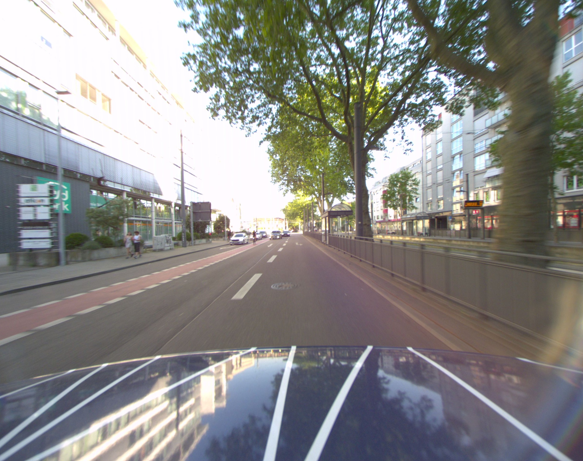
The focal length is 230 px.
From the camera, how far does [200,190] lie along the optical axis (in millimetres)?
47518

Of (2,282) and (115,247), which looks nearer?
(2,282)

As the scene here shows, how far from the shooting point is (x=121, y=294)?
6788 mm

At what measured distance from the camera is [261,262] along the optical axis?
39.7 ft

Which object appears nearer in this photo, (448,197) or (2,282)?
(2,282)

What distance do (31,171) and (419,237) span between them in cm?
3578

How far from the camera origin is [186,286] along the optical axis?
7.32 metres

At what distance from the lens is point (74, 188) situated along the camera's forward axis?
2035 cm

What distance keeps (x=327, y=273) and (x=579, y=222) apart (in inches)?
1234

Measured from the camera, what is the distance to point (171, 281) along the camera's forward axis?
330 inches

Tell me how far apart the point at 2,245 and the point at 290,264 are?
19693 millimetres

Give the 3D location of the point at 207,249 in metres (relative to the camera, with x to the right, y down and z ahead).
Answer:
(-8.35, 1.95, 22.52)

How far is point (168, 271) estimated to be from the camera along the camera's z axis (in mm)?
10678

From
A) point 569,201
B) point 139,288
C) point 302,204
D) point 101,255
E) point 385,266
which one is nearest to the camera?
point 385,266

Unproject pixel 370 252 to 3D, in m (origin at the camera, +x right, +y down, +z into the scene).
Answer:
(2.57, 0.72, 7.27)

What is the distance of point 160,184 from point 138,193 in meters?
4.71

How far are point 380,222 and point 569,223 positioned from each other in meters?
48.9

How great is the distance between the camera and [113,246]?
14.9 meters

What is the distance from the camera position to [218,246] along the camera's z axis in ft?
85.1

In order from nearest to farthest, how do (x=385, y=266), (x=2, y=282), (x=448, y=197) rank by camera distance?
(x=385, y=266), (x=2, y=282), (x=448, y=197)

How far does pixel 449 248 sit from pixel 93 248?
77.4ft

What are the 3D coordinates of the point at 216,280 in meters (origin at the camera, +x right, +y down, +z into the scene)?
(-2.64, 1.79, 7.99)

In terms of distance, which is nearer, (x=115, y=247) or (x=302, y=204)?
(x=115, y=247)
